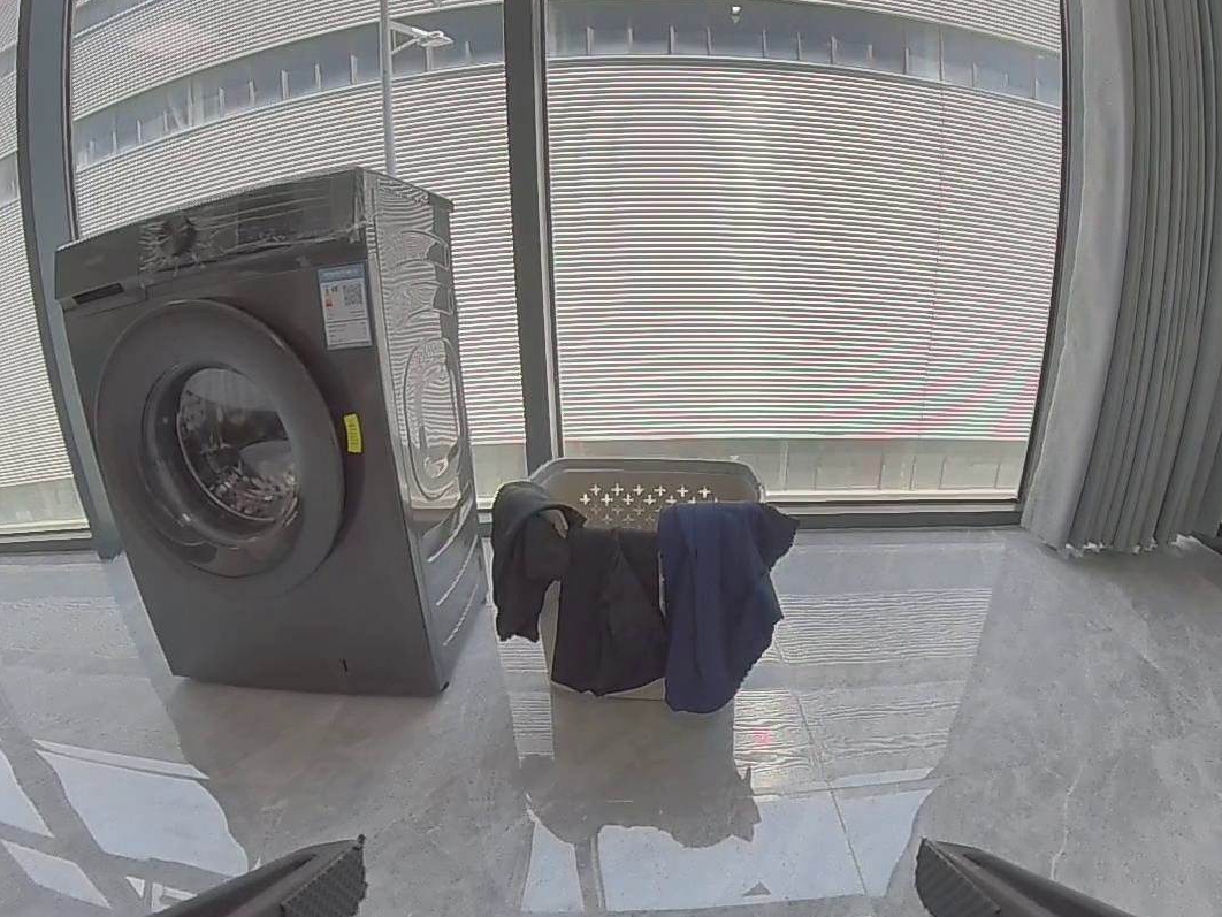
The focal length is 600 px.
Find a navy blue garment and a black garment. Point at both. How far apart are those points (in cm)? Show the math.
Navy blue garment: pixel (719, 550), depth ≈ 82.3 cm
Black garment: pixel (612, 636), depth ≈ 89.8 cm
Difference across the image ≈ 19.9 cm
Depth difference = 89.8 - 82.3 = 7.5 cm
Straight-line distance = √(difference across the image² + depth difference²) = √(19.9² + 7.5²) = 21.3 cm
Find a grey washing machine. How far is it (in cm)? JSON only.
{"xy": [267, 360], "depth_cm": 72.7}
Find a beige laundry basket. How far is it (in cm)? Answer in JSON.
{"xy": [619, 489], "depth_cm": 110.8}
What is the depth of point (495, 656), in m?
1.143
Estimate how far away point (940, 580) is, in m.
1.363
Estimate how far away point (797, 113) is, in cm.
126.6
